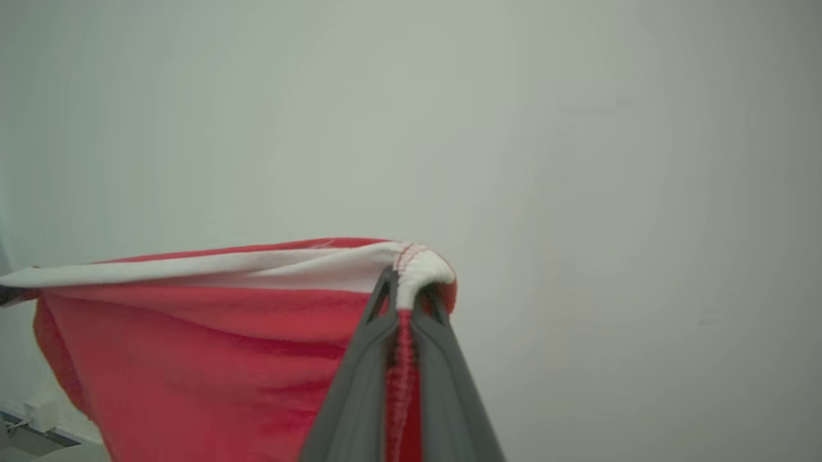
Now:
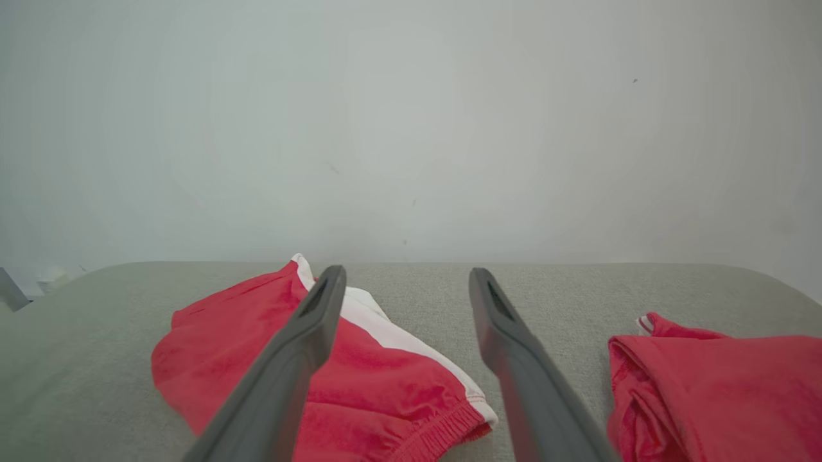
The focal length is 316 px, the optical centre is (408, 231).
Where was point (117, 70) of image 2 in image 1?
[165, 225]
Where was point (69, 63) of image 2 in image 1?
[125, 208]
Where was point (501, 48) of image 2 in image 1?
[554, 284]
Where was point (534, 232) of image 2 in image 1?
out of view
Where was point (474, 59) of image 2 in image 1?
[522, 290]
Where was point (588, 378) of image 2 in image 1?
out of view
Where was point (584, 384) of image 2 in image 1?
out of view
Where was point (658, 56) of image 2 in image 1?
[744, 321]
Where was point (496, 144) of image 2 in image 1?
[542, 384]
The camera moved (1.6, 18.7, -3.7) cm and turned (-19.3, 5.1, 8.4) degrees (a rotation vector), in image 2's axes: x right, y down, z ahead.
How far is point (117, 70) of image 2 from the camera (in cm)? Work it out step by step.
Same point in image 1: (165, 225)
Lens distortion: too large to triangulate
Estimated depth ≈ 61.2 cm
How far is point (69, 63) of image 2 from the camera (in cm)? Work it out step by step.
Same point in image 1: (125, 208)
Lens distortion: too large to triangulate
Estimated depth ≈ 61.8 cm
